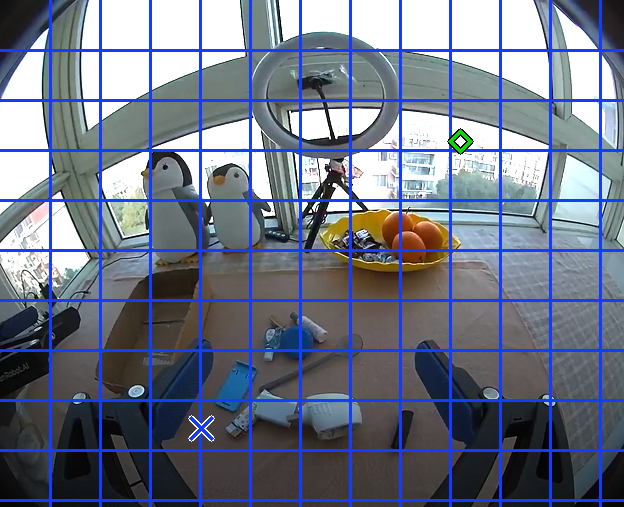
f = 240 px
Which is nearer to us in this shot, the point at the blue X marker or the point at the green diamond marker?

The point at the blue X marker

